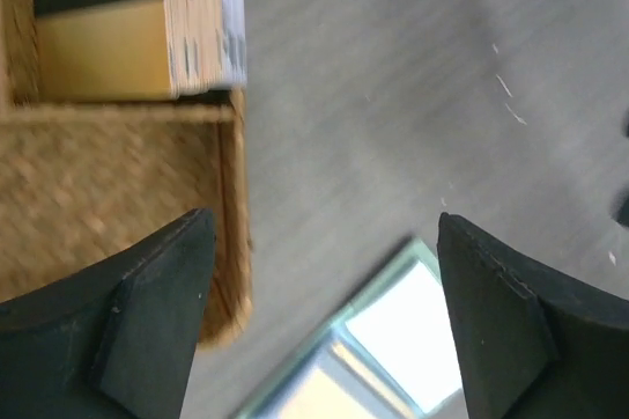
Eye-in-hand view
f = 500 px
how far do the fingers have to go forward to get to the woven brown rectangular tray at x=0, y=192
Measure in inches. 2.2
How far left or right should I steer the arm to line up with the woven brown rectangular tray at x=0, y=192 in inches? left by 6.0
